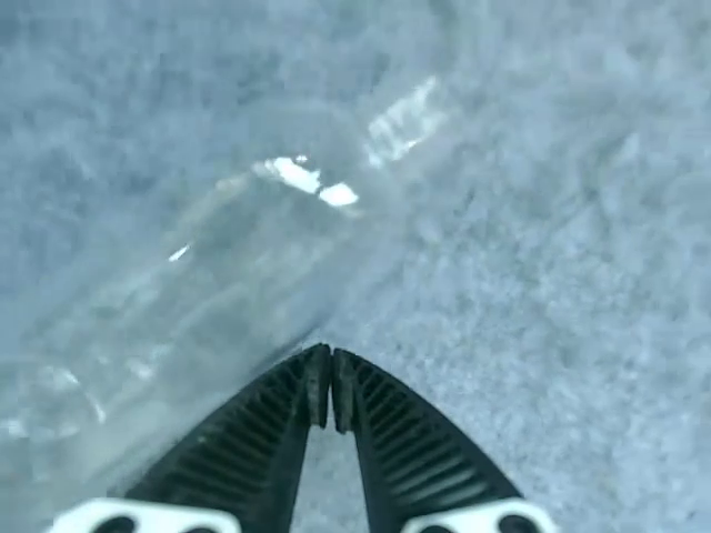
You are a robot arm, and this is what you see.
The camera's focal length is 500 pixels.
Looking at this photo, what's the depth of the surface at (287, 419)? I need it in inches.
~4.0 in
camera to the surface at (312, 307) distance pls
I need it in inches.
~5.0 in
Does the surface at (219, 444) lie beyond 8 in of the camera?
no
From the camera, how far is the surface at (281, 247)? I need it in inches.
~4.9 in
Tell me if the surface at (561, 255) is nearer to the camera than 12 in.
yes
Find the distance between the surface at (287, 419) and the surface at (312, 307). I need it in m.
~0.034 m
